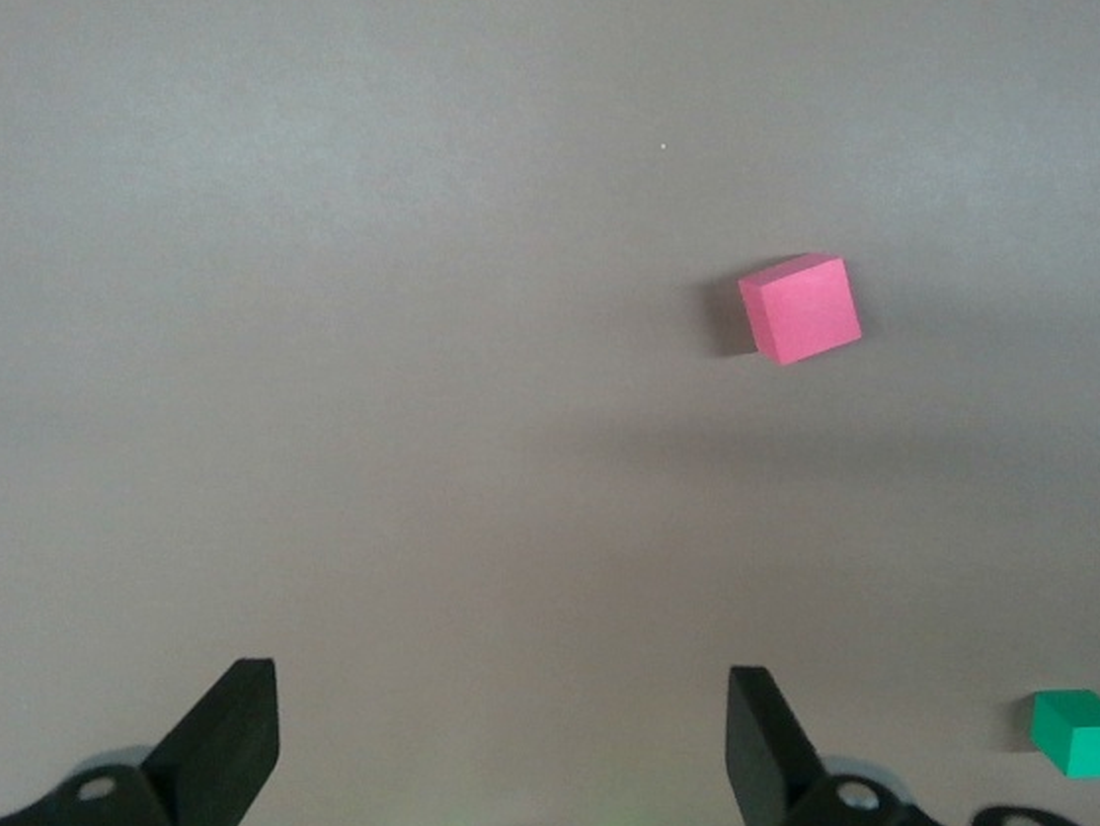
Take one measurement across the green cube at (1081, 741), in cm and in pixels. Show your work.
Physical size ≈ 7.2 cm
Edge pixels: (1081, 690), (1081, 777)
Size in pixels = 777 - 690 = 87 px
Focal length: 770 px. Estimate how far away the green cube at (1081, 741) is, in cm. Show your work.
Depth = focal length · physical size / size in pixels = 770 · 7.2 / 87 = 63.7 cm
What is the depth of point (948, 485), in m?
0.625
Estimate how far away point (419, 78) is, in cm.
54.5
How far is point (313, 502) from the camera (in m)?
0.626
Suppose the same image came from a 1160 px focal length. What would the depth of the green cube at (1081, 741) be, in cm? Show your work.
Depth = focal length · physical size / size in pixels = 1160 · 7.2 / 87 = 96.0 cm
